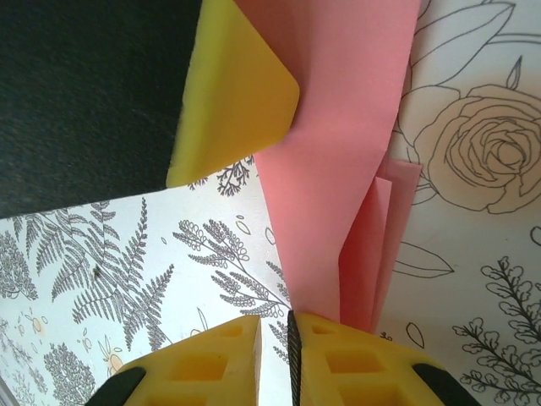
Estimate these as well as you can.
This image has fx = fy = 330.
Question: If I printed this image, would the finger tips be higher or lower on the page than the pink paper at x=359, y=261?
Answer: Lower.

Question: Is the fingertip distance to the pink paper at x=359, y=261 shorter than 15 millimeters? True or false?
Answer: False.

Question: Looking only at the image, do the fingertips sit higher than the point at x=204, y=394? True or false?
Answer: True.

